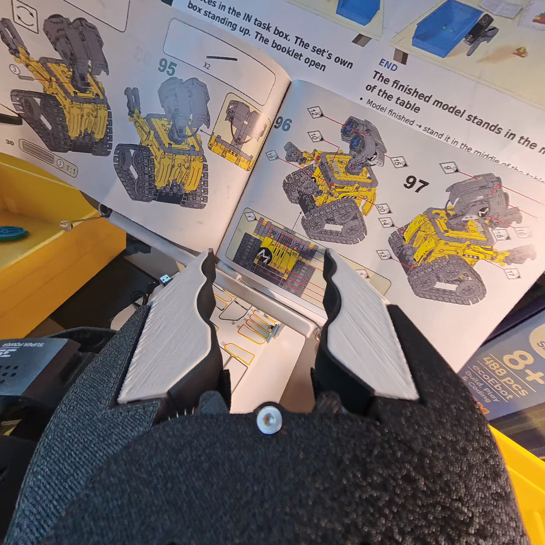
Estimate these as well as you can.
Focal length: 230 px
Is the spot at pixel (379,283) at less than 30 cm from the camera?
=> yes
what depth is the yellow tray at (44,259) at
No need to be exact.
=> 22 cm
Measure the yellow tray at (44,259) to the sticker sheet at (250,333), straight line. No need to be exact.
=> 23 cm
